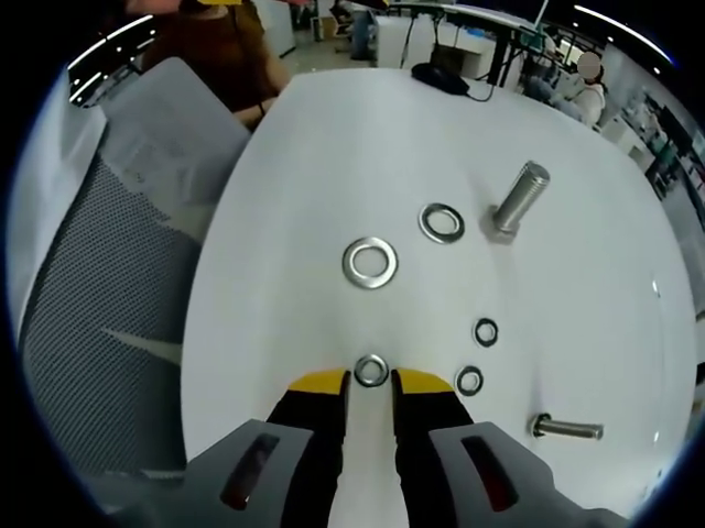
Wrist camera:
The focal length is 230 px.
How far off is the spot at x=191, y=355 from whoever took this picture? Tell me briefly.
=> 12.6 centimetres or so.
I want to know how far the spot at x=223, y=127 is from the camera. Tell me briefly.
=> Somewhere near 20.2 centimetres.
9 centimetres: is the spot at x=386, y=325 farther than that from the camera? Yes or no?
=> Yes.
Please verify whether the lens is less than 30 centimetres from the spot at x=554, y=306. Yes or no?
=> Yes.
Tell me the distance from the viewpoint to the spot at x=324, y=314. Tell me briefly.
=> Maybe 13.9 centimetres.
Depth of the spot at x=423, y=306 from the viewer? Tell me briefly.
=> Roughly 13.9 centimetres.
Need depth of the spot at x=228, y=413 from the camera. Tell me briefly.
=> Close to 11.1 centimetres.
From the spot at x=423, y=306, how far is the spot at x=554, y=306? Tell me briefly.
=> That's roughly 11.1 centimetres.
